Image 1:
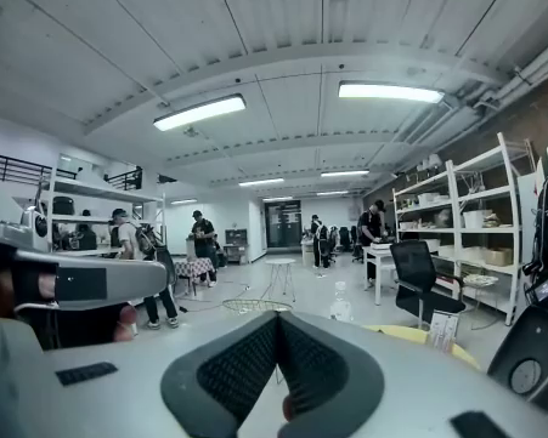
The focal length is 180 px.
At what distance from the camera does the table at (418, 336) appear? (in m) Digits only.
0.53
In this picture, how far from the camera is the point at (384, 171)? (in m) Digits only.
4.67
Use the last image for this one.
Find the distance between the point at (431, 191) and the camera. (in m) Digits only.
3.04
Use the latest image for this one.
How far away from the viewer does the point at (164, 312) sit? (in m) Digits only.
2.39
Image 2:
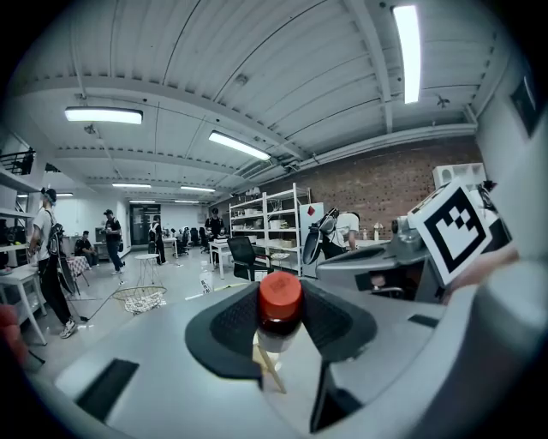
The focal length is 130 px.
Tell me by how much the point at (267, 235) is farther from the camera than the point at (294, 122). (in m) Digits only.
1.34
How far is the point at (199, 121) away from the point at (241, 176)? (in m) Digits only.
2.18
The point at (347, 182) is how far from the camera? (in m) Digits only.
2.53
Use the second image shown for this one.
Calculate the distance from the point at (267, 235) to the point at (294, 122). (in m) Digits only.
2.55
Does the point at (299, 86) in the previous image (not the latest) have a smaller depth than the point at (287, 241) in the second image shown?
yes
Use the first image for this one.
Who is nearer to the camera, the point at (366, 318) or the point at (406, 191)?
point at (366, 318)
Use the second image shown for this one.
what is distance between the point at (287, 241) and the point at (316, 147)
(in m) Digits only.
2.30
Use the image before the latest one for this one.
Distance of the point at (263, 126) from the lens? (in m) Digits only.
2.95
